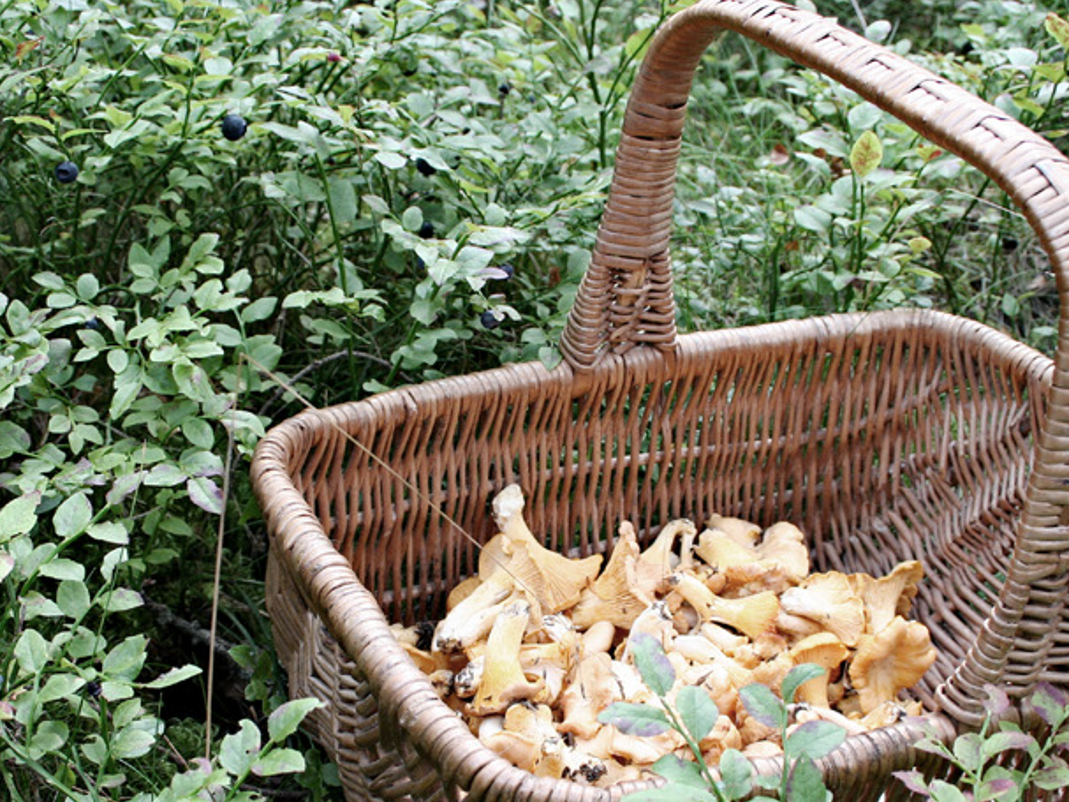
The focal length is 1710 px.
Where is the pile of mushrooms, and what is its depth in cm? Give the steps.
Pixel: (701, 623)
Opposite edges: (407, 651), (928, 633)
Apparent span = √((928 - 407)² + (651 - 633)²) = 521 px
Real span ≈ 23.1 cm
Distance from the camera = focal length × real span / apparent span = 1710 × 23.1 / 521 = 75.8 cm
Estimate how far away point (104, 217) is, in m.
0.816
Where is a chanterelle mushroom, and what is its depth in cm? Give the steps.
Pixel: (534, 559)
Opposite edges: (493, 497), (575, 603)
Apparent span = √((575 - 493)² + (603 - 497)²) = 134 px
Real span ≈ 6.1 cm
Distance from the camera = focal length × real span / apparent span = 1710 × 6.1 / 134 = 77.8 cm
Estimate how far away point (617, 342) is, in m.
0.788
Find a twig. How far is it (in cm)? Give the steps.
Pixel: (215, 586)
Opposite edges: (208, 758), (233, 402)
Apparent span = √((233 - 208)² + (758 - 402)²) = 357 px
Real span ≈ 14.1 cm
Distance from the camera = focal length × real span / apparent span = 1710 × 14.1 / 357 = 67.5 cm
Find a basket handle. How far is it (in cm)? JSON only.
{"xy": [1052, 208], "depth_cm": 56.2}
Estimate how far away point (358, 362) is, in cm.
84.6
